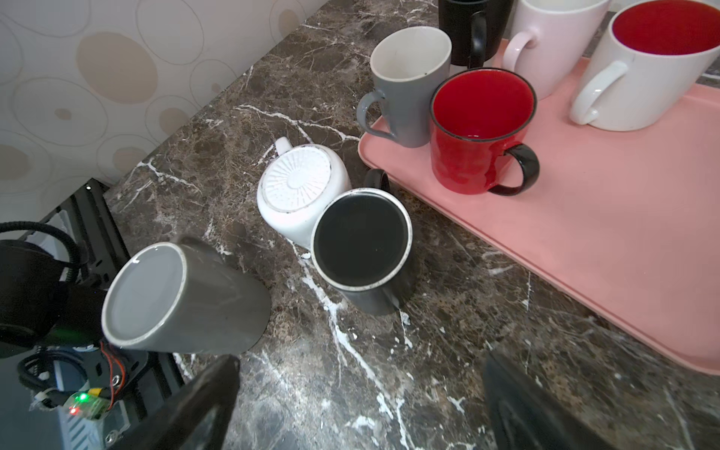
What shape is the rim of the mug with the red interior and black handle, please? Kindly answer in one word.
Round
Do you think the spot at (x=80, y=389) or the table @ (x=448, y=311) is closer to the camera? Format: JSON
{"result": "table @ (x=448, y=311)"}
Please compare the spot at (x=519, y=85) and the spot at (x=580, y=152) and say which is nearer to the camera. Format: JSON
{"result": "spot at (x=519, y=85)"}
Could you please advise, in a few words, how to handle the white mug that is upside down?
Grip gently, then turn it upright.
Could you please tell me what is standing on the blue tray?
The tray is actually pink, and several mugs are standing on it.
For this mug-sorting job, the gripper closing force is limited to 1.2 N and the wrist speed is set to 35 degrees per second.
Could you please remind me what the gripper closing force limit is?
The gripper closing force is limited to 1.2 N.
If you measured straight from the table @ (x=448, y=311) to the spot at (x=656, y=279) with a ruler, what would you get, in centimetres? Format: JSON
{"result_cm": 17.1}
